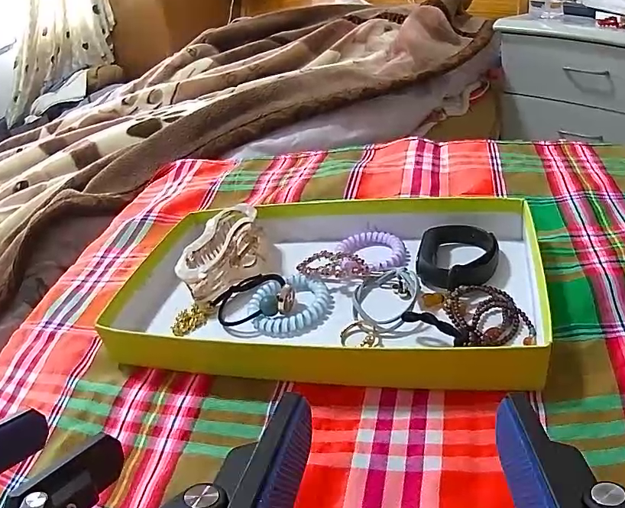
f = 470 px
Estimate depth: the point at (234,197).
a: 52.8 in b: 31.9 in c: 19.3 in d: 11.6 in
c
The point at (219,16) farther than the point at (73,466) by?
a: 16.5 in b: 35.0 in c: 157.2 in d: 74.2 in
d
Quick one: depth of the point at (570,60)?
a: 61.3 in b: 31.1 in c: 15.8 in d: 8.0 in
b
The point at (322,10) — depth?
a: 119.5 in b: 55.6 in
b
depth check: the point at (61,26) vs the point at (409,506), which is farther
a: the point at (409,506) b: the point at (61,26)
b
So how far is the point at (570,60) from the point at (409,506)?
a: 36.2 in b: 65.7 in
a
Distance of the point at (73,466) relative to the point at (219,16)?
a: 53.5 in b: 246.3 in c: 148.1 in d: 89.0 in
d
